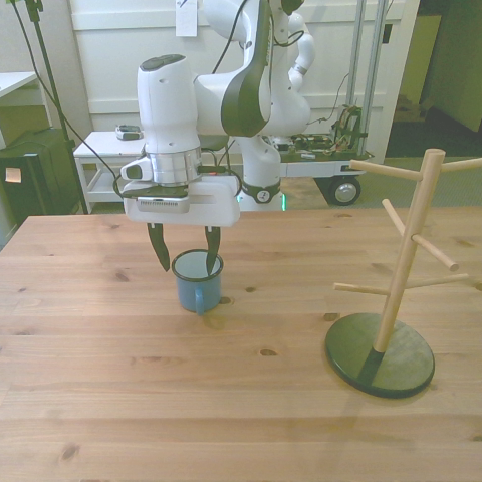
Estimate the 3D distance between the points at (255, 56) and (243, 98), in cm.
8.9
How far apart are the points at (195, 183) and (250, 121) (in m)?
0.126
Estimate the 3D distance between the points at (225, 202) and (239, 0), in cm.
34.8
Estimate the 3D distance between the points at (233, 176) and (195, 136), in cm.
8.4
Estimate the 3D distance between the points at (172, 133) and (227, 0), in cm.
28.3
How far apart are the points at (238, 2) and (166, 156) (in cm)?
30.6
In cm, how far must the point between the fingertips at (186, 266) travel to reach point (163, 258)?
4.4
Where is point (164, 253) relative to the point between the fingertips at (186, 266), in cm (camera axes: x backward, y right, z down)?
0.0, -4.0, -2.4
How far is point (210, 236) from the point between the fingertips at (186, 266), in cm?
9.0
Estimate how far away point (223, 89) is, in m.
0.596
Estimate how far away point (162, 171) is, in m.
0.600
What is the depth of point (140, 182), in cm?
64.1
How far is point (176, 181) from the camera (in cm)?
60.4
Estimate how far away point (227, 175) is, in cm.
60.9
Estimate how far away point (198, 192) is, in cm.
62.6
